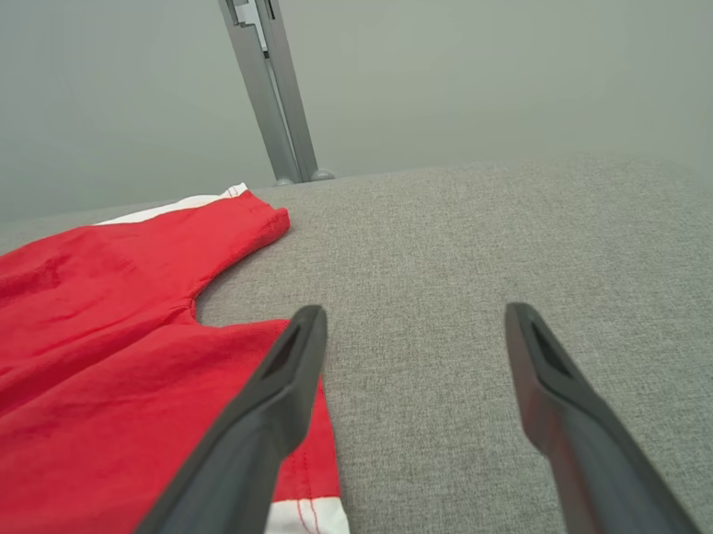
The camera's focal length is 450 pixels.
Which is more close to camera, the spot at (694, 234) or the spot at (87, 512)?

The spot at (87, 512)

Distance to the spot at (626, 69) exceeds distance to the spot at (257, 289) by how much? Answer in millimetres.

Around 307 mm

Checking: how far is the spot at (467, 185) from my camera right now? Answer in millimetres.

Around 377 mm

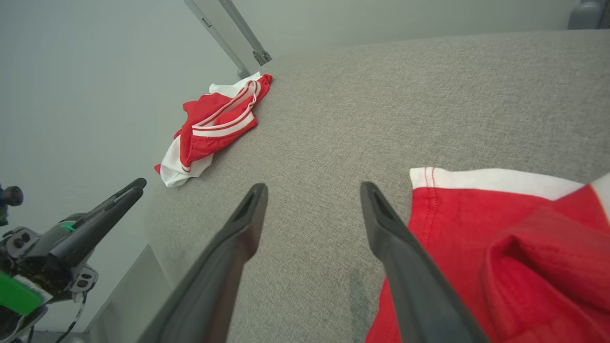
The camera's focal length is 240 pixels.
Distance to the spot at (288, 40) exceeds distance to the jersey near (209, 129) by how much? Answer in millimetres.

Around 380 mm

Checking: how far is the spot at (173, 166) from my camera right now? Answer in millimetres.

Around 383 mm

